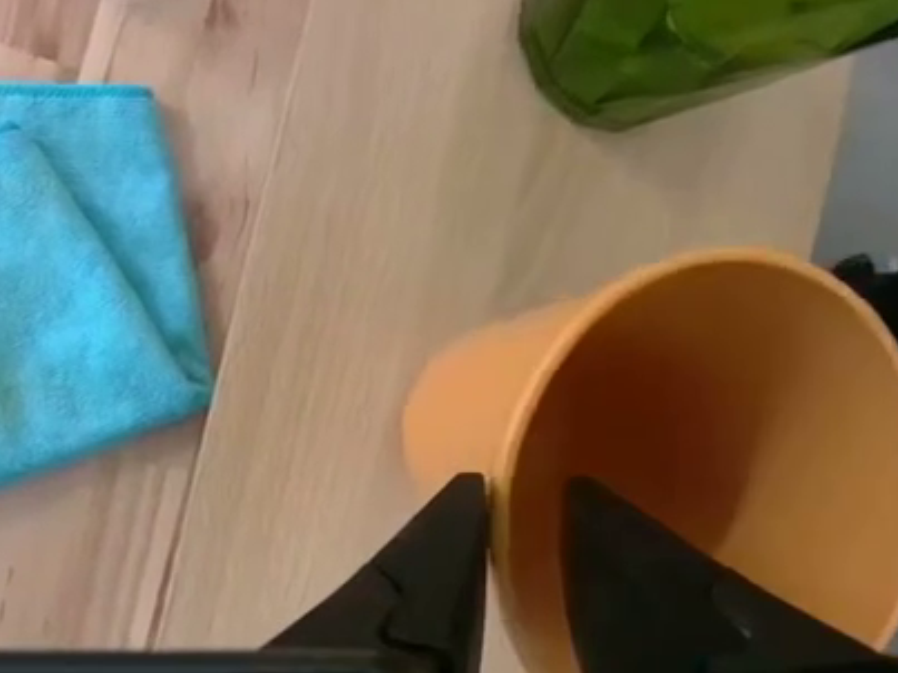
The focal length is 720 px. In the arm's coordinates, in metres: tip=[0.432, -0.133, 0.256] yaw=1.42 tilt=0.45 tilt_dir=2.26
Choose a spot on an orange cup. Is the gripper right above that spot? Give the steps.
Orange cup: pixel (711, 469)
Going straight down, the gripper lands at: (384, 439)
Gap right in the image ≈ 0.061 m
Gap up in the image ≈ -0.002 m
Image right, in the arm's axes = (cos(yaw), sin(yaw)) = (cos(1.42), sin(1.42)) = (0.150, 0.989)
Image up, in the arm's axes = (-sin(yaw), cos(yaw)) = (-0.989, 0.150)
Move = gap right × image right + gap up × image up = 0.061 × (0.150, 0.989) + (-0.002) × (-0.989, 0.150) = (0.011, 0.060) m
Goal = tip + move = (0.432, -0.133) + (0.011, 0.060) = (0.443, -0.073) m
Distance to move = √(0.011² + 0.060²) = 0.061 m
Lined up (within 0.02 m)? 0.061 ≥ 0.02, so no
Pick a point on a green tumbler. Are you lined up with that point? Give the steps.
Green tumbler: pixel (731, 32)
Going straight down, the gripper lands at: (384, 439)
Gap right in the image ≈ 0.061 m
Gap up in the image ≈ 0.094 m
Image right, in the arm's axes = (cos(yaw), sin(yaw)) = (cos(1.42), sin(1.42)) = (0.150, 0.989)
Image up, in the arm's axes = (-sin(yaw), cos(yaw)) = (-0.989, 0.150)
Move = gap right × image right + gap up × image up = 0.061 × (0.150, 0.989) + 0.094 × (-0.989, 0.150) = (-0.084, 0.074) m
Goal = tip + move = (0.432, -0.133) + (-0.084, 0.074) = (0.348, -0.059) m
Distance to move = √((-0.084)² + 0.074²) = 0.112 m
Lined up (within 0.02 m)? 0.112 ≥ 0.02, so no
